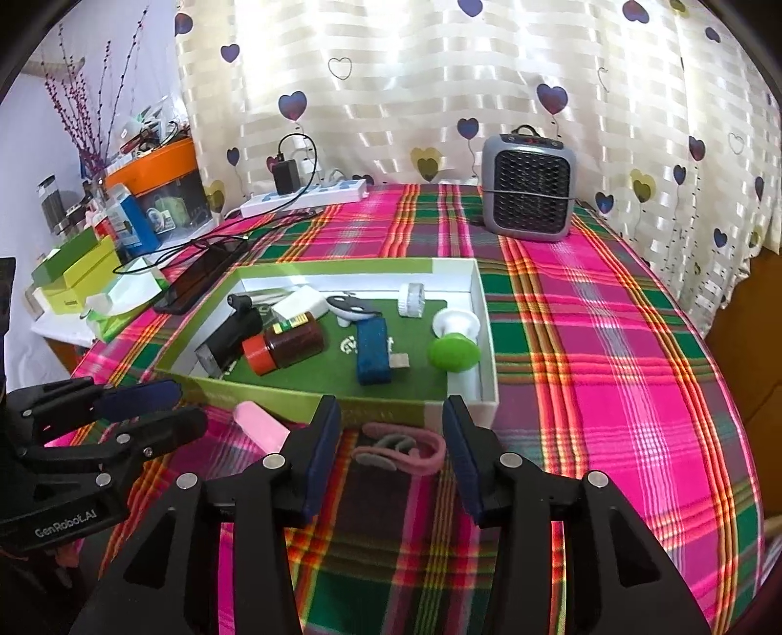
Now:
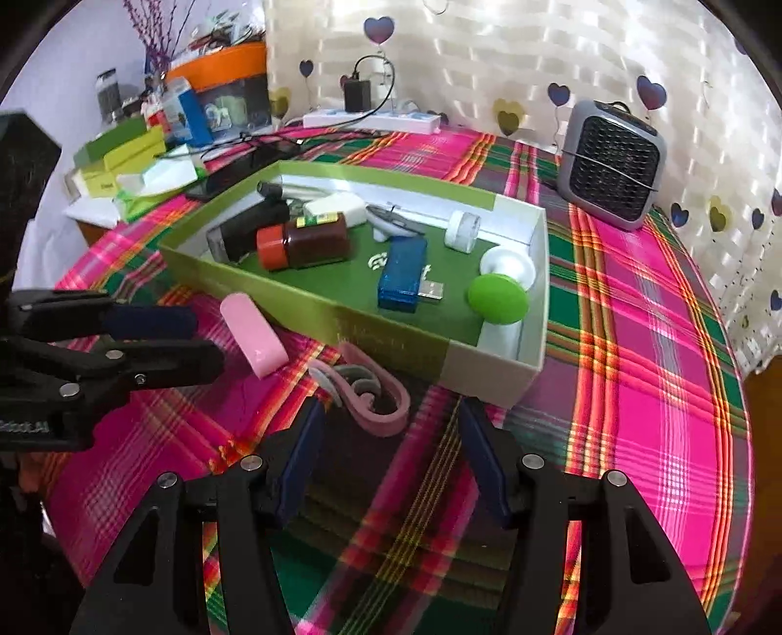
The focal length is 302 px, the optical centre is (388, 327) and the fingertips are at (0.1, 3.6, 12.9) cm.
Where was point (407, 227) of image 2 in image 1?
[365, 310]
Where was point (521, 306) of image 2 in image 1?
[475, 356]
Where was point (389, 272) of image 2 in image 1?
[362, 355]
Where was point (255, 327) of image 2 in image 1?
[269, 427]
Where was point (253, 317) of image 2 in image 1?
[264, 419]
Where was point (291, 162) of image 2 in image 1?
[247, 265]
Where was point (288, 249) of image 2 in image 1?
[273, 354]
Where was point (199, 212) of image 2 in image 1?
[180, 331]
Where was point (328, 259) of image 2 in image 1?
[308, 354]
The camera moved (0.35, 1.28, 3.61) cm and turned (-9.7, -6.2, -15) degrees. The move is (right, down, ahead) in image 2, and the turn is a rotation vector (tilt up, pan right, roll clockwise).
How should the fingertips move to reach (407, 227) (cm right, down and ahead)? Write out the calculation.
In image 1: (365, 310)
Lens distortion: too large to triangulate
Depth: about 18.5 cm
Right of the camera: about 1.2 cm
Down from the camera: about -6.4 cm
Offset = (right, down, depth) - fingertips = (1.2, -6.4, 18.5) - (0.1, 3.6, 12.9) = (1.1, -10.0, 5.6) cm
Would closing now pinch that exact spot? no
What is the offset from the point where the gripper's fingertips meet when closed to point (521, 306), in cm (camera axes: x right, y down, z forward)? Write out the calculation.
In image 1: (475, 356)
Lens distortion: too large to triangulate
Depth: about 14.1 cm
Right of the camera: about 6.7 cm
Down from the camera: about -1.1 cm
Offset = (right, down, depth) - fingertips = (6.7, -1.1, 14.1) - (0.1, 3.6, 12.9) = (6.6, -4.7, 1.2) cm
Would closing now pinch that exact spot? no
